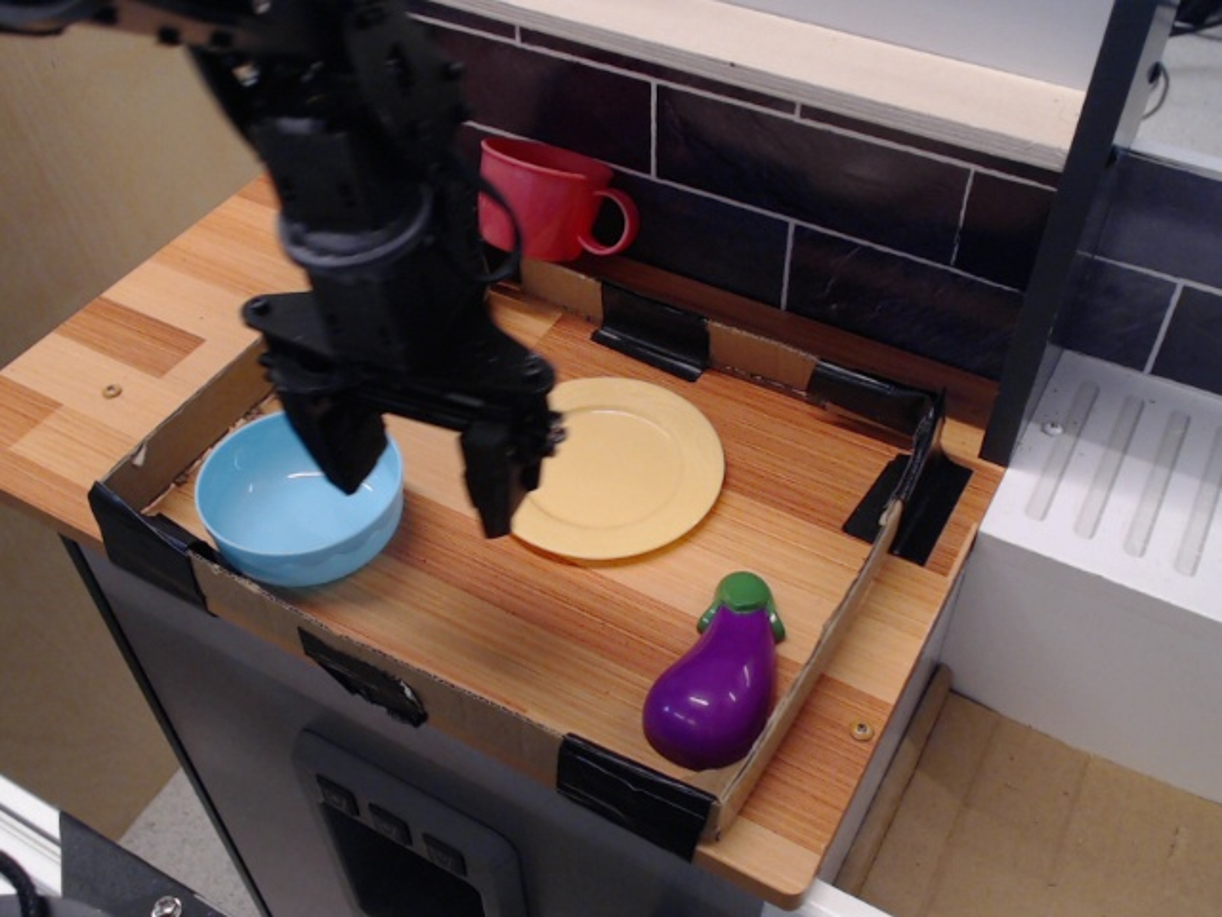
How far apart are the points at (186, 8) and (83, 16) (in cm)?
2.7
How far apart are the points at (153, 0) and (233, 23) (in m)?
0.017
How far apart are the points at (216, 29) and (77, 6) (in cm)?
3.6
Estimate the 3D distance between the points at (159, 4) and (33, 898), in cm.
19.4
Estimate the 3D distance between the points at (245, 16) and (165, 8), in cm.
1.6
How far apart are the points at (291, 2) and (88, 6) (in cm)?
5.0
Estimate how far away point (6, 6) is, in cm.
18.5
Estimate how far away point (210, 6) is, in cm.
21.0
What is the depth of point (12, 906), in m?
0.259
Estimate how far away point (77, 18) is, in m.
0.181
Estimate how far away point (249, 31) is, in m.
0.212
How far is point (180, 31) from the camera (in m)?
0.221
